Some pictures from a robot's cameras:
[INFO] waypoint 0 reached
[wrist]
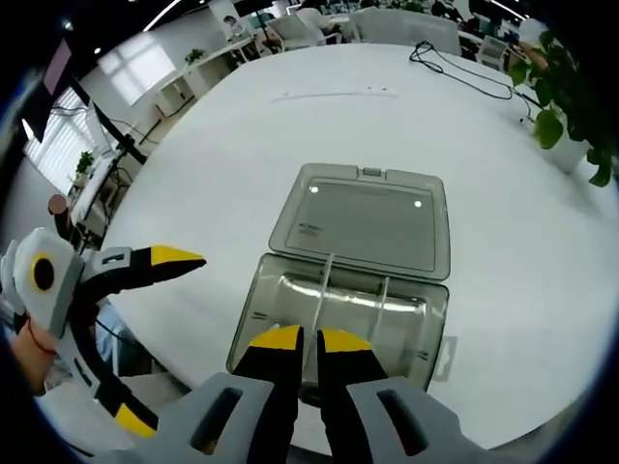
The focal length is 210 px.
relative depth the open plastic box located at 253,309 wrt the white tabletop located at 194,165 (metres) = -0.20
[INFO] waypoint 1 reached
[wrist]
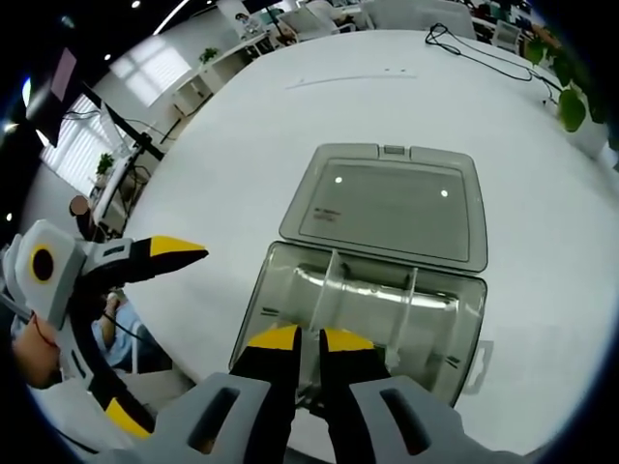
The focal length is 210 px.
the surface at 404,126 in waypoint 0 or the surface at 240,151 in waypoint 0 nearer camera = surface at 404,126 in waypoint 0
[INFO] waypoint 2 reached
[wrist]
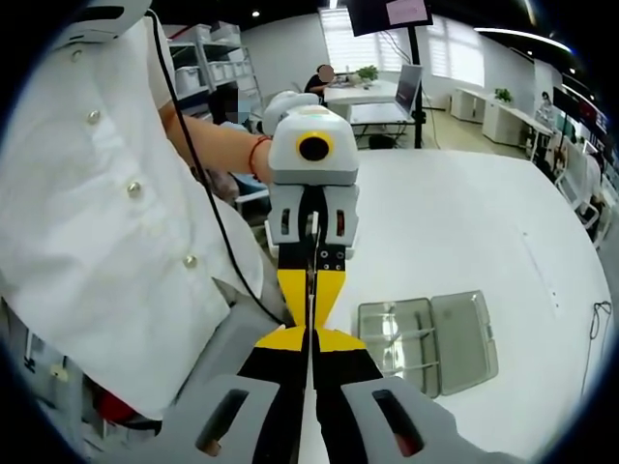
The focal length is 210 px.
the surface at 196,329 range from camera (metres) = 0.16
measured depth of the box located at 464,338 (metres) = 0.23
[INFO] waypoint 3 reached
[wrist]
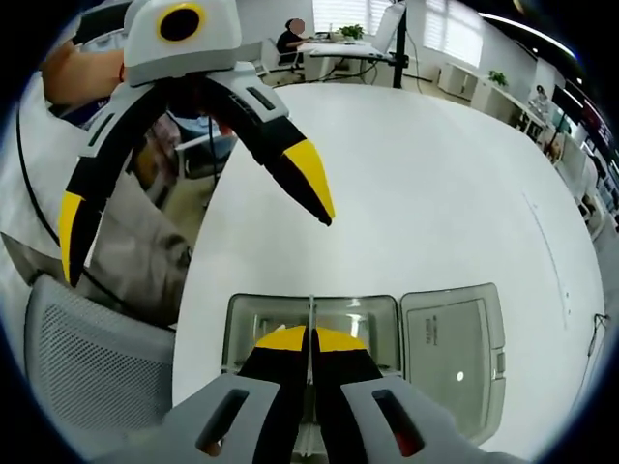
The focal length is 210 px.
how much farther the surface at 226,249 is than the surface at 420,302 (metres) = 0.07
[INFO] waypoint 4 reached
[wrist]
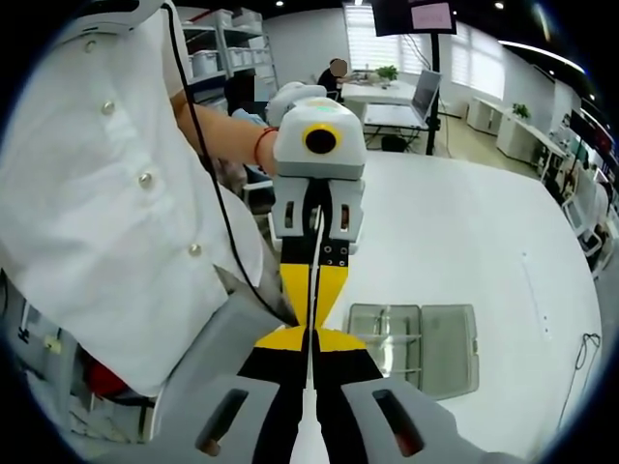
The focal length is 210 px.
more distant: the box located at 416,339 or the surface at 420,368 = box located at 416,339
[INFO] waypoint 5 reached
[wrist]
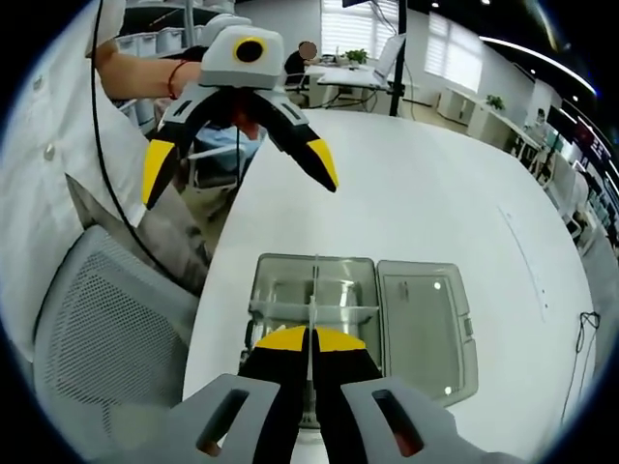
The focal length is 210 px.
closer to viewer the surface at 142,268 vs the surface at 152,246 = surface at 142,268
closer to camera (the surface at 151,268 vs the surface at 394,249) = surface at 151,268
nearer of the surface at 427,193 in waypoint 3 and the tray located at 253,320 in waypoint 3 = tray located at 253,320 in waypoint 3
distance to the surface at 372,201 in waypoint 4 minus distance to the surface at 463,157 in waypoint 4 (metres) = -1.49
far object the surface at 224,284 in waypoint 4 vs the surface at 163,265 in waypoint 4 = surface at 224,284 in waypoint 4
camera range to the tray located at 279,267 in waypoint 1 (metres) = 0.17
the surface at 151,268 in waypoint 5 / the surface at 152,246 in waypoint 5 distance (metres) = 0.03
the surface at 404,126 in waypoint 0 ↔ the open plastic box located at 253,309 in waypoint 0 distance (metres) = 0.34
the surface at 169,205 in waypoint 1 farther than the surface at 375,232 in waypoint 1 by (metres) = 0.20
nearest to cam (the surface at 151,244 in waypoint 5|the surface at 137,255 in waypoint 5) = surface at 137,255 in waypoint 5
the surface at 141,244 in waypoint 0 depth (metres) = 0.31
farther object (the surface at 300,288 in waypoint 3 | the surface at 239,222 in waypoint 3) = surface at 239,222 in waypoint 3
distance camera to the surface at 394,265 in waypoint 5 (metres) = 0.21
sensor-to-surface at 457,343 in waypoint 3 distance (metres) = 0.12
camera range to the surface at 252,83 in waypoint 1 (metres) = 0.51
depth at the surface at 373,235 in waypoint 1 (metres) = 0.15
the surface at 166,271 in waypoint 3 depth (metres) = 0.23
